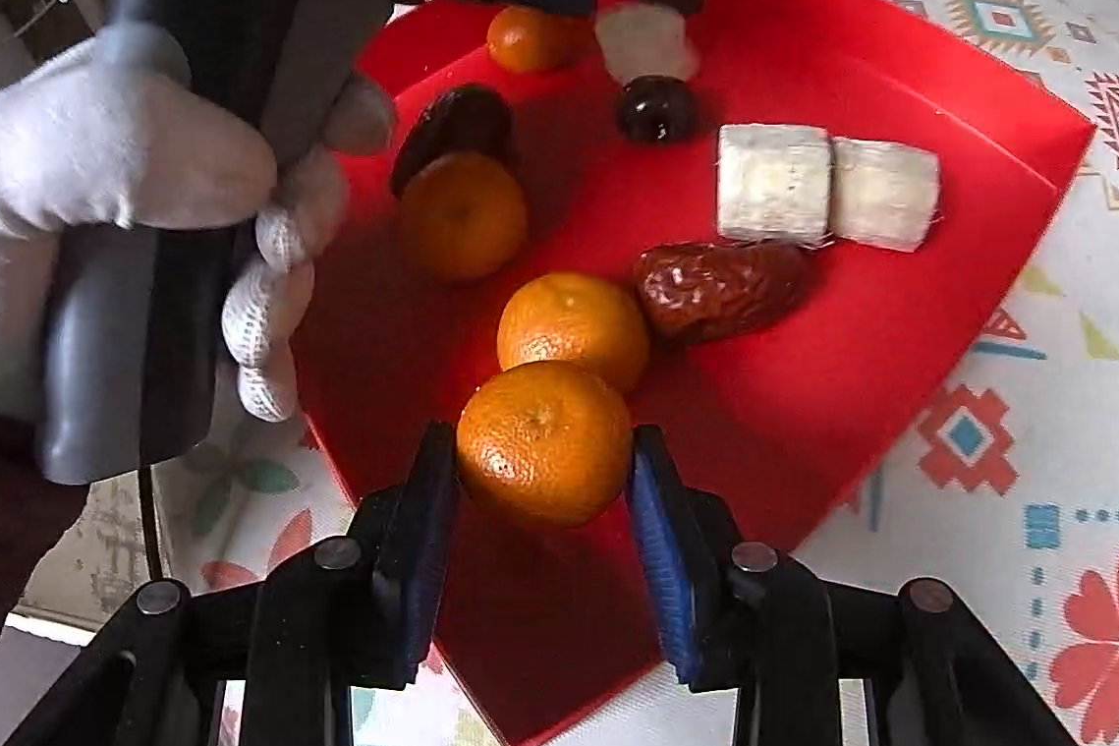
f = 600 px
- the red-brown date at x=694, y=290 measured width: 2.2 cm.
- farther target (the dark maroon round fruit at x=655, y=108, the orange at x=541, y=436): The dark maroon round fruit.
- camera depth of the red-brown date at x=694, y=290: 13.9 cm.
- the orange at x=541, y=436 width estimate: 3.3 cm.
